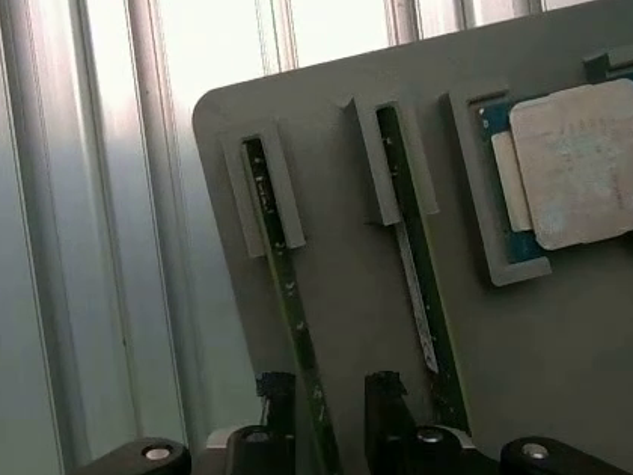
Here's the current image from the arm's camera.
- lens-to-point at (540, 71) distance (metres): 0.178
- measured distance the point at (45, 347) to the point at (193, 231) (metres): 0.060
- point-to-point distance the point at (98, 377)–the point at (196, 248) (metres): 0.052
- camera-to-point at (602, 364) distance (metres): 0.186
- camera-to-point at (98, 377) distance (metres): 0.187
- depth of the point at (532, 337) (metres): 0.184
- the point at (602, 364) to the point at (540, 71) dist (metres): 0.092
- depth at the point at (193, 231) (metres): 0.185
